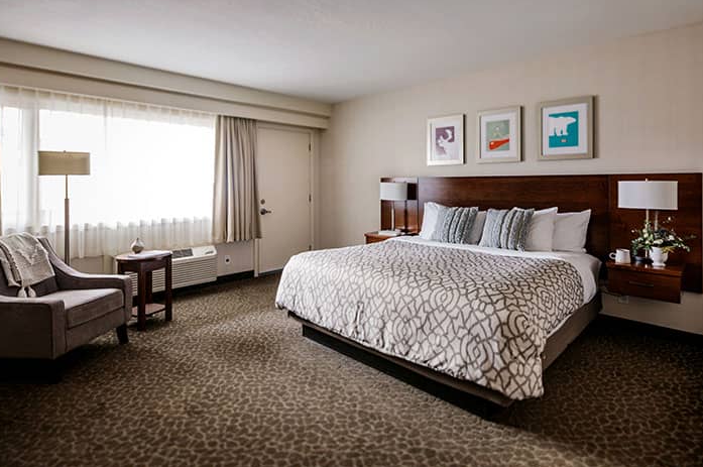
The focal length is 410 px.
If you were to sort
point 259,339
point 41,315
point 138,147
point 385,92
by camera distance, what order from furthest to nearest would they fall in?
1. point 385,92
2. point 138,147
3. point 259,339
4. point 41,315

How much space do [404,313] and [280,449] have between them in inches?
42.4

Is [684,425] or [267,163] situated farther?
[267,163]

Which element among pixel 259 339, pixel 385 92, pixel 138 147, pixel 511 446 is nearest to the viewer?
pixel 511 446

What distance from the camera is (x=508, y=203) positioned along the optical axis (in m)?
4.59

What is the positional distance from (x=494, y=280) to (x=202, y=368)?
218 centimetres

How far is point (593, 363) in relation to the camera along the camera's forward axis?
3128 mm

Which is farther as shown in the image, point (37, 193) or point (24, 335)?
point (37, 193)

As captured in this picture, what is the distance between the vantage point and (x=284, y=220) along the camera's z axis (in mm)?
6628

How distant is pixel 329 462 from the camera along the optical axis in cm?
202

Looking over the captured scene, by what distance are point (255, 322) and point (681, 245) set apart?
12.5ft

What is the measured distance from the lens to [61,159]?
3.69 metres

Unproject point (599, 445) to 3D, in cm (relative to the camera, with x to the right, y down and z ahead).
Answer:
(128, 110, 215)

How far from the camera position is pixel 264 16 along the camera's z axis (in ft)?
10.8

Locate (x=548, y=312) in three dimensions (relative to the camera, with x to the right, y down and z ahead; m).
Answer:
(1.23, 0.49, 2.61)

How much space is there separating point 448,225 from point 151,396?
3.18 meters

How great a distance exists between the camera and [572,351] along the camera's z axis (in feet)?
11.0

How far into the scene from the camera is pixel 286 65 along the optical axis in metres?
4.58

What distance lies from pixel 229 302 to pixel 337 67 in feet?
9.75

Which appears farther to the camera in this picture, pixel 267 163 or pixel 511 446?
pixel 267 163

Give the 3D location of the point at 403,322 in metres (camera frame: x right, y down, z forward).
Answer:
(0.34, 0.57, 2.69)

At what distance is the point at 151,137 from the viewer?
4.96 m

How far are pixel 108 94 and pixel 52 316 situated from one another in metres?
2.70
